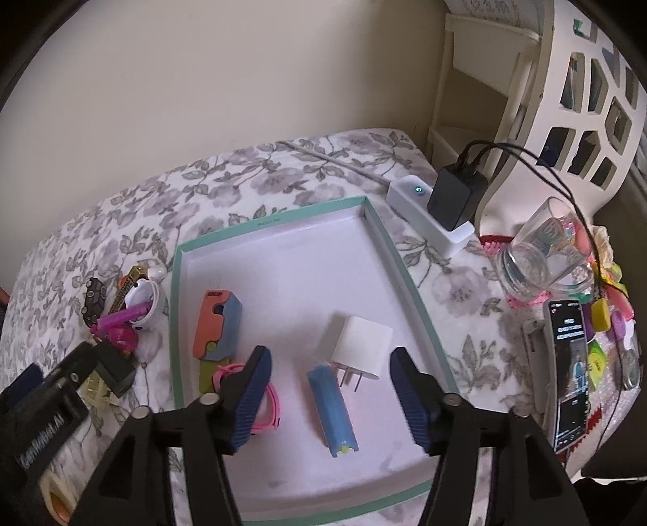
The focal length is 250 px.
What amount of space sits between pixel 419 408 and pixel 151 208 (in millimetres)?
453

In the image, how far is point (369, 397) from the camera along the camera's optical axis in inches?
7.57

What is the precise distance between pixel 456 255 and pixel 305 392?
0.724 ft

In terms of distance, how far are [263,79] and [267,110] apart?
0.207 feet

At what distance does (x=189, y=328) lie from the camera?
22.7 cm

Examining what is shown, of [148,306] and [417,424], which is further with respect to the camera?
[148,306]

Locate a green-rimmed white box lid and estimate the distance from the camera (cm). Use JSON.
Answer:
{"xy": [376, 226], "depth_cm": 26.4}

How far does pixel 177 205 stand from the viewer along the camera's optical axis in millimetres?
326

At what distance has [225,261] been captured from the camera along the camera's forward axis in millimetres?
265

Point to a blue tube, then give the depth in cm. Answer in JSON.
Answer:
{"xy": [331, 408], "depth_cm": 15.4}

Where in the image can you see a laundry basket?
(586, 101)

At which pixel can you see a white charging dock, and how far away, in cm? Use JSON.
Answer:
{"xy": [428, 218], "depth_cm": 25.4}

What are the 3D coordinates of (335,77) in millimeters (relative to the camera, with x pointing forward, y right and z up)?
(326, 13, 365)

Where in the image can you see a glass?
(542,255)

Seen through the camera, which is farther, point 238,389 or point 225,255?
point 225,255

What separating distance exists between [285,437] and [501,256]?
318 millimetres

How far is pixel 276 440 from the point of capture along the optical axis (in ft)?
0.576

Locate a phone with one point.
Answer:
(570, 372)

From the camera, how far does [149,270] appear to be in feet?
0.812

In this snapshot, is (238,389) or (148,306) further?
(148,306)

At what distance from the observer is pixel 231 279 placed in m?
0.253

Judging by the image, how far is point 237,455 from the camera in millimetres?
167

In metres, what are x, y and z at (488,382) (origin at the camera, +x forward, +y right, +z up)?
(0.190, 0.154, -0.093)
